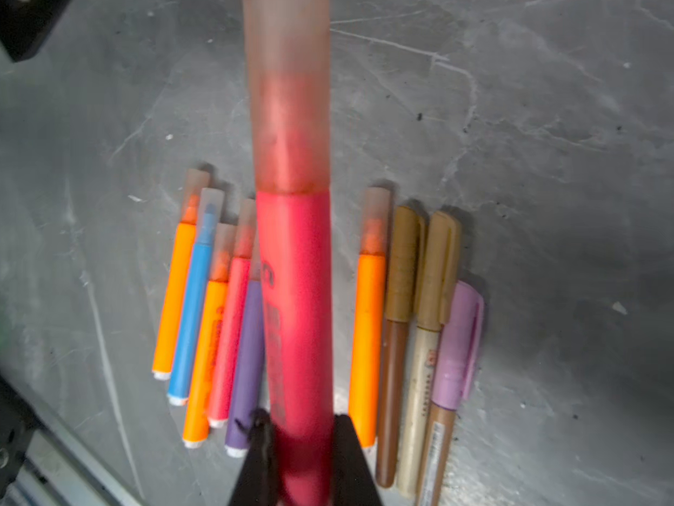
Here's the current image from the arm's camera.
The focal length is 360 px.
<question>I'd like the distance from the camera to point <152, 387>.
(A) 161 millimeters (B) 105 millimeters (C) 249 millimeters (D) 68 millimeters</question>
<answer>C</answer>
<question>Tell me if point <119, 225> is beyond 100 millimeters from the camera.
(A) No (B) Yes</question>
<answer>B</answer>
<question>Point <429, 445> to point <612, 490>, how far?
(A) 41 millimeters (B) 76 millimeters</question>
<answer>B</answer>
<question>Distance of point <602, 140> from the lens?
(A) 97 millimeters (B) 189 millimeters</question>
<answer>B</answer>
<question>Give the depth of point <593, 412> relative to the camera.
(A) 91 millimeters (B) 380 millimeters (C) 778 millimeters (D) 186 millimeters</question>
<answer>D</answer>
